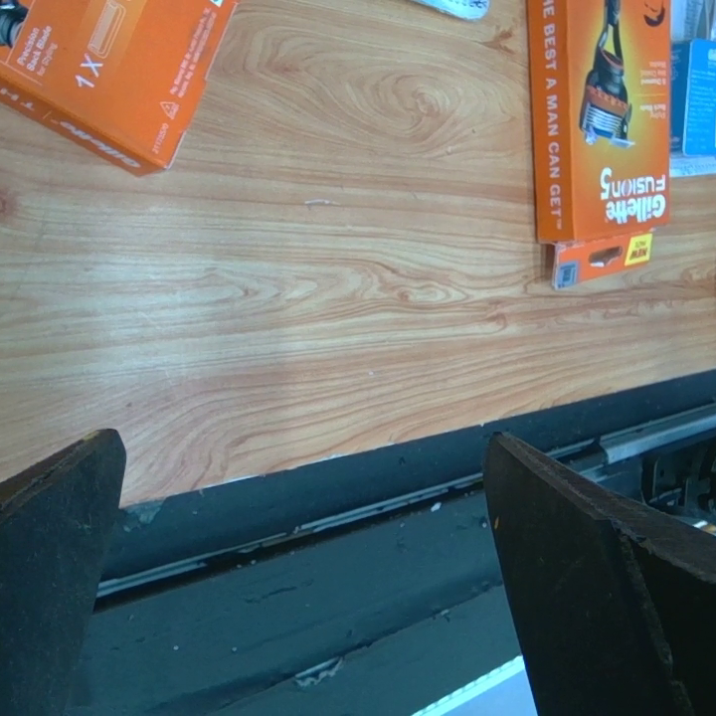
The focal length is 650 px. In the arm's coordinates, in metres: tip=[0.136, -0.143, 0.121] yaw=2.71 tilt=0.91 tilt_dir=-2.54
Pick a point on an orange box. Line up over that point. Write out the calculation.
Orange box: pixel (95, 63)
Spot straight below the gripper: (134, 379)
Error right in the picture ≈ -0.019 m
Error up in the picture ≈ 0.105 m
Picture right, in the arm's axes = (cos(yaw), sin(yaw)) = (cos(2.71), sin(2.71)) = (-0.908, 0.418)
Picture up, in the arm's axes = (-sin(yaw), cos(yaw)) = (-0.418, -0.908)
Move = error right × picture right + error up × picture up = -0.019 × (-0.908, 0.418) + 0.105 × (-0.418, -0.908) = (-0.027, -0.103) m
Target = tip + move = (0.136, -0.143) + (-0.027, -0.103) = (0.109, -0.246) m
Distance to move = √((-0.027)² + (-0.103)²) = 0.106 m
Already lined up (within 0.02 m)? 0.106 ≥ 0.02, so no
